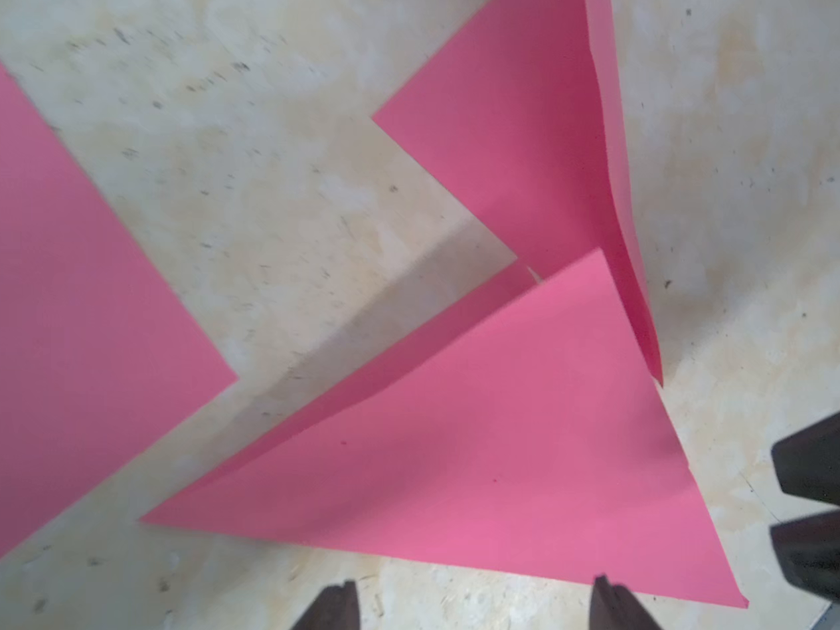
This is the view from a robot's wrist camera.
[request] If the gripper were to line up with the pink paper near (10, 353), would it shift left or right?
[reply] left
[request] If the gripper were to line up with the pink sheet near (510, 461), would it shift left or right?
[reply] right
[request] vertical gripper-frame offset to the pink paper near (10, 353), in cm? Just the number. Count up as positive.
[reply] 1.0
[request] How far in front of the tool tip does the pink sheet near (510, 461) sit along the gripper's pointing direction, ignoring sideways offset, in cm? Just the number.
[reply] 9.0
